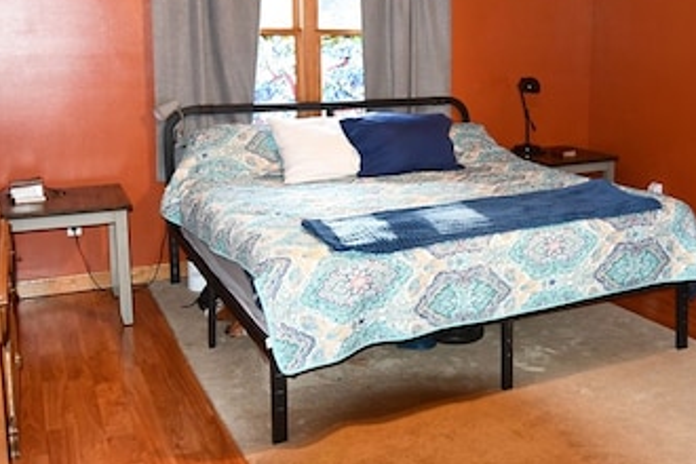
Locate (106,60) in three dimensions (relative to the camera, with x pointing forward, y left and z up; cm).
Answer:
(460, 127, 92)

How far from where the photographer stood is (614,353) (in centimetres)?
371

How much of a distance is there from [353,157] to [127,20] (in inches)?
56.2

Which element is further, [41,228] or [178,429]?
[41,228]

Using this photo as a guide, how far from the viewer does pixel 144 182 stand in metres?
4.82

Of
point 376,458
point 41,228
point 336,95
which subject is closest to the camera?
point 376,458

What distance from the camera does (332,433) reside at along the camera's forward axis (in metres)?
3.13

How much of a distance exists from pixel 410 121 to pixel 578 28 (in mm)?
1841

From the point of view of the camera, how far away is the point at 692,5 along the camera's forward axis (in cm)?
483

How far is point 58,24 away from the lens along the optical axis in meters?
4.48

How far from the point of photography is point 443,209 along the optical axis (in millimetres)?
3540

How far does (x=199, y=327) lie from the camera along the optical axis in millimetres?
4197

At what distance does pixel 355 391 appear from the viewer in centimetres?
346

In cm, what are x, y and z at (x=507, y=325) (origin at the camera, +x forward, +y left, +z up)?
(332, -63, -37)

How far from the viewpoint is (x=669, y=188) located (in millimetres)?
5233

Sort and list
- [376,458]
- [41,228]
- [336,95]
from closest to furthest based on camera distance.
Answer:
[376,458] → [41,228] → [336,95]

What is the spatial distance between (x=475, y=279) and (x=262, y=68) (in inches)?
91.6

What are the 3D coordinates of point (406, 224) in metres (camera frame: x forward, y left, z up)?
(3.31, -0.23, 0.03)

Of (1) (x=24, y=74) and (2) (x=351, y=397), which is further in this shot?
(1) (x=24, y=74)

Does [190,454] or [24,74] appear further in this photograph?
[24,74]

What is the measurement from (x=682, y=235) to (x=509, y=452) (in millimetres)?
1329

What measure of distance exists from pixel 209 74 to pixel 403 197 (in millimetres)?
1539

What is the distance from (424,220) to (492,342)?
0.85 metres
